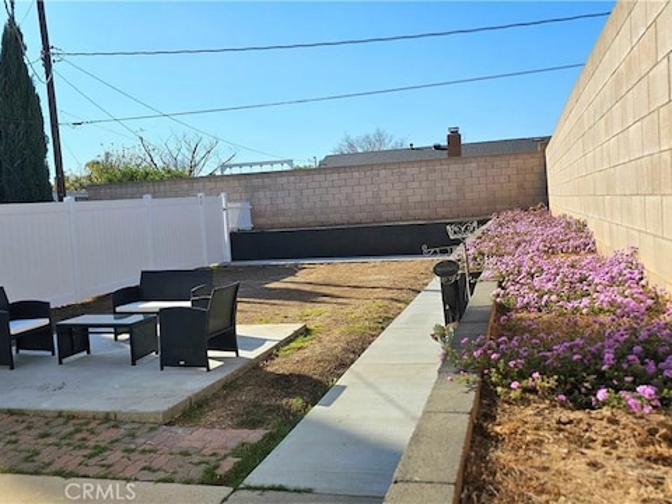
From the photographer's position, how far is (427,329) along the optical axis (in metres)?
7.77

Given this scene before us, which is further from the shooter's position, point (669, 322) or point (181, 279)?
point (181, 279)

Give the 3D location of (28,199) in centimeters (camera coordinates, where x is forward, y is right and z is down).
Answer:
(1840, -860, -147)

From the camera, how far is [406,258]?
1767 centimetres

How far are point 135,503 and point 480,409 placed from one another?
1.96 m

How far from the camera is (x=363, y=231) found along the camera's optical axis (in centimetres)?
1929

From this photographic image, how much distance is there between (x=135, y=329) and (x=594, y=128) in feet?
17.9

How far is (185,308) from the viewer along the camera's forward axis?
20.3ft

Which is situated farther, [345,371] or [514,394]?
[345,371]

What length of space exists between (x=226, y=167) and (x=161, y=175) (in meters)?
6.08

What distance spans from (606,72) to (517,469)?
492cm

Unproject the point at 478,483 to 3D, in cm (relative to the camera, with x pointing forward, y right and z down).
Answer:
(244, 53, 87)

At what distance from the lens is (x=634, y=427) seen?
2.68 metres

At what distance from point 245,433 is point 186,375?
1.58m

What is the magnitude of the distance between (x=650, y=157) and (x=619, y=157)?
1311 millimetres

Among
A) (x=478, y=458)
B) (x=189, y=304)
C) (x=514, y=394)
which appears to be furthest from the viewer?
(x=189, y=304)

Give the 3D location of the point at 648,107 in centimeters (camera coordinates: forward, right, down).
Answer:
(455, 220, -102)

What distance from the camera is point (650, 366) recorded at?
9.88 feet

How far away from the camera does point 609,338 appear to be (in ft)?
11.6

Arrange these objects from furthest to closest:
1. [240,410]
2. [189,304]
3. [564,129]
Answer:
[564,129], [189,304], [240,410]

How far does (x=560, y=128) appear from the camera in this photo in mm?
12148

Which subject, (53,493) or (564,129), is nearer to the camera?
(53,493)

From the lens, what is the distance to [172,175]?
125ft
